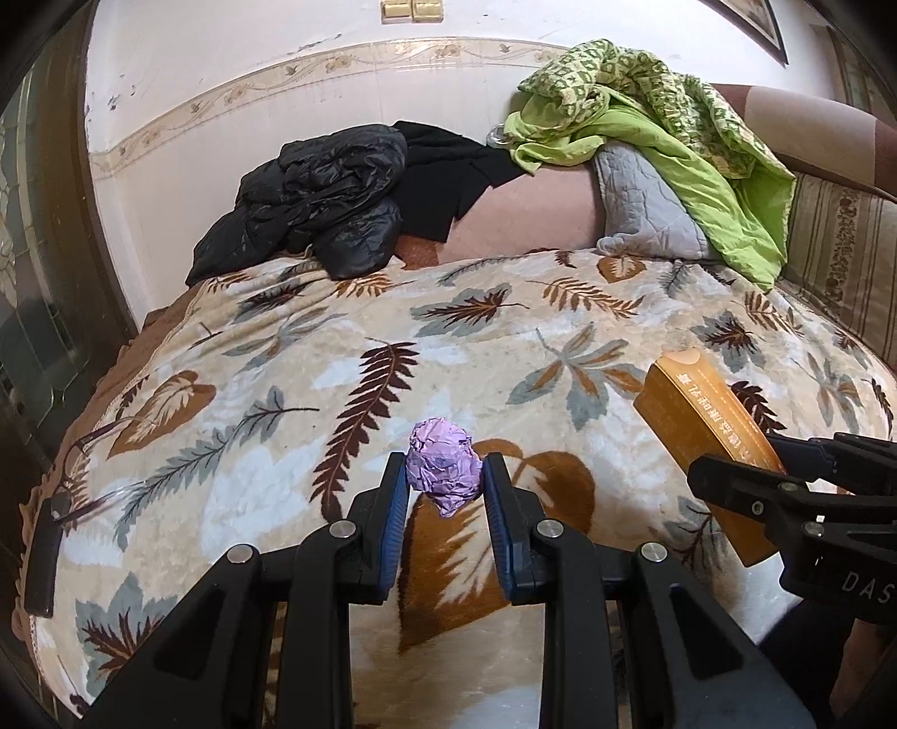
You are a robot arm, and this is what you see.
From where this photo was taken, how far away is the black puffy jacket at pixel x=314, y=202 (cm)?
The black puffy jacket at pixel x=314, y=202 appears at a camera distance of 55.5 centimetres.
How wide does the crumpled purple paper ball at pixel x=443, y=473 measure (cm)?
A grasp on the crumpled purple paper ball at pixel x=443, y=473 requires a jaw opening of about 3.1 centimetres.
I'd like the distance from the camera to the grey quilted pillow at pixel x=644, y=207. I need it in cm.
The grey quilted pillow at pixel x=644, y=207 sits 55.6 centimetres from the camera.
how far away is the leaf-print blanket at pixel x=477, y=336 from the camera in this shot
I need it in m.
From the viewpoint of this photo, the leaf-print blanket at pixel x=477, y=336 is 0.385 metres away.
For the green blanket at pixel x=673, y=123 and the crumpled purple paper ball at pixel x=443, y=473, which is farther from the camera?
Measured from the camera, the farther of the green blanket at pixel x=673, y=123 and the crumpled purple paper ball at pixel x=443, y=473 is the green blanket.
